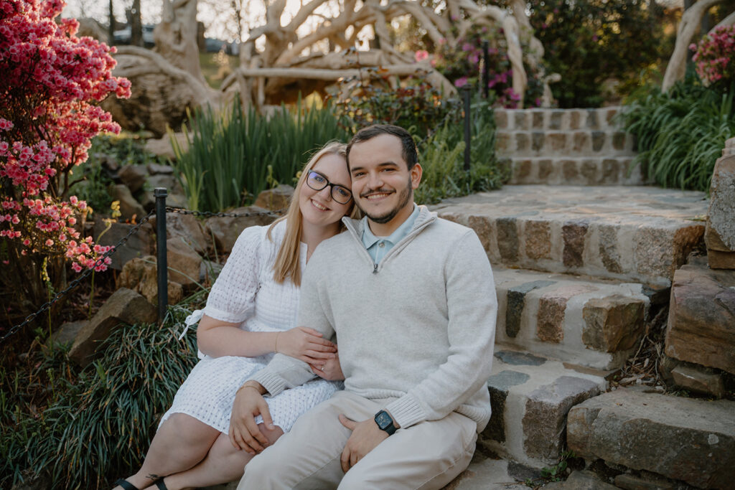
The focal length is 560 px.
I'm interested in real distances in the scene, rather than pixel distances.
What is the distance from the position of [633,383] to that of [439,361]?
970 mm

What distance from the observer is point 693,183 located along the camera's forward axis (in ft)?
14.1

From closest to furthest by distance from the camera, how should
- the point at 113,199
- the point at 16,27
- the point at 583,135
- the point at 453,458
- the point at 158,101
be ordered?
1. the point at 453,458
2. the point at 16,27
3. the point at 113,199
4. the point at 583,135
5. the point at 158,101

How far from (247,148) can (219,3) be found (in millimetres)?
14014

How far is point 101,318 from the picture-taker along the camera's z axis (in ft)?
9.04

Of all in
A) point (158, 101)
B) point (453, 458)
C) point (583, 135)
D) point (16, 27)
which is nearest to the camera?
point (453, 458)

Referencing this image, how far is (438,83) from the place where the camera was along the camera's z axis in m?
7.75

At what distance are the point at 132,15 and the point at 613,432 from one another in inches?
572

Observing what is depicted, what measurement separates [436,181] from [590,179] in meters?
1.74

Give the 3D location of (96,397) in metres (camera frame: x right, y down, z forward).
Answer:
(-1.23, 0.69, 2.54)

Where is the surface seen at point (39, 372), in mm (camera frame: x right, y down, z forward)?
(-1689, 659, 2895)

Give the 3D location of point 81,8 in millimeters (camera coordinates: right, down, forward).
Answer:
(-7793, -6434, 15297)

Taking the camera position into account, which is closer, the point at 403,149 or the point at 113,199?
the point at 403,149

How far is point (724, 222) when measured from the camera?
217cm

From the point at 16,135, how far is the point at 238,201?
160 cm

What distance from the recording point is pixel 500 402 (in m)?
2.11

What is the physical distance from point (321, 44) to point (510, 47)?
10180mm

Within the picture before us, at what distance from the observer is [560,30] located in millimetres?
9555

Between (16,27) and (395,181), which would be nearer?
(395,181)

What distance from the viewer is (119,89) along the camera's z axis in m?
3.25

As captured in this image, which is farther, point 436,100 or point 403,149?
point 436,100

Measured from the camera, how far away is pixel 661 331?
7.97 ft

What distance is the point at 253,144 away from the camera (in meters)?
4.24
